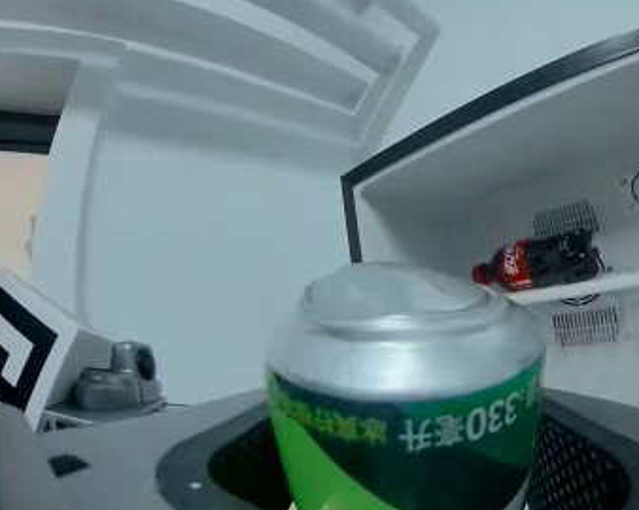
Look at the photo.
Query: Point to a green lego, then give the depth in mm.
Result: This photo doesn't show any green lego.
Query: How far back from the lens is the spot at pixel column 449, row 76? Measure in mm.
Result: 767 mm
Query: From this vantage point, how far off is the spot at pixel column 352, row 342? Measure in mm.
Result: 81 mm
